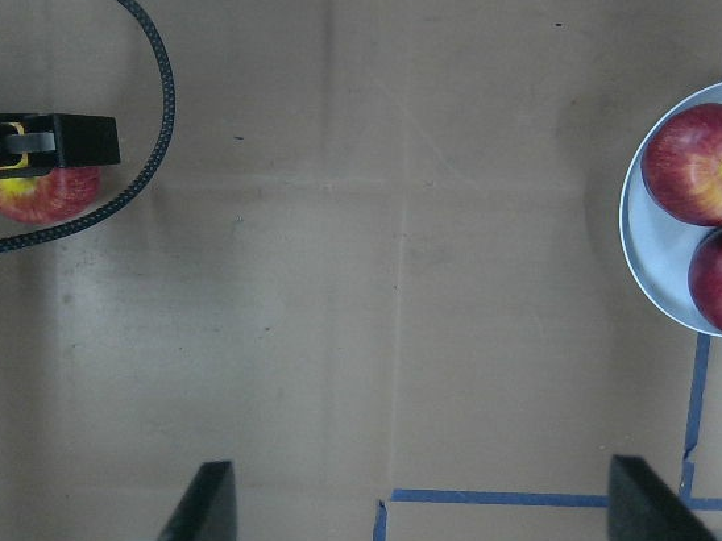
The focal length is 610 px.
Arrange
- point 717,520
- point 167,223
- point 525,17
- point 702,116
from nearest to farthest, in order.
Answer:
point 702,116 → point 525,17 → point 167,223 → point 717,520

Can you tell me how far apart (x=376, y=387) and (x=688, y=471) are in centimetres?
25.2

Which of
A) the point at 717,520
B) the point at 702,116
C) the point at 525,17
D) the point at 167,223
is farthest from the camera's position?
the point at 717,520

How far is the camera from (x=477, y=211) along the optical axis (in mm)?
439

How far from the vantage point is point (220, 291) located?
0.452m

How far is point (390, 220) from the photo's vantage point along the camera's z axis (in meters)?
0.441

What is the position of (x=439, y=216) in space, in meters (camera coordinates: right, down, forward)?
(0.057, -0.039, 0.440)

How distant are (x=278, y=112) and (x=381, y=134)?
2.93 inches

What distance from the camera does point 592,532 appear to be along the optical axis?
480 millimetres

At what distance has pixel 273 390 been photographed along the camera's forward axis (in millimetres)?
464

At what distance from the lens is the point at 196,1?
16.42 inches

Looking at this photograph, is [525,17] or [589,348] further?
[589,348]

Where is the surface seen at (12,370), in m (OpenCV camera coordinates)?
(-0.260, 0.075, 0.463)

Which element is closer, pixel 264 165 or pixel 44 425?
pixel 264 165

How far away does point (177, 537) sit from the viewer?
0.376 ft

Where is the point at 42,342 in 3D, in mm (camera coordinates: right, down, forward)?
(-236, 54, 460)

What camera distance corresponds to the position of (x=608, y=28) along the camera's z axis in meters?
0.416

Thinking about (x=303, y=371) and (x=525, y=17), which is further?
(x=303, y=371)

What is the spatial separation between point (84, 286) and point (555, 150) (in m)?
0.356

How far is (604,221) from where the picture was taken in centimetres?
43.9

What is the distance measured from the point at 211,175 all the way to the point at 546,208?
0.243 m

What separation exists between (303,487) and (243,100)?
0.294 meters

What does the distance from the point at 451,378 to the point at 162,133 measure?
0.275 meters
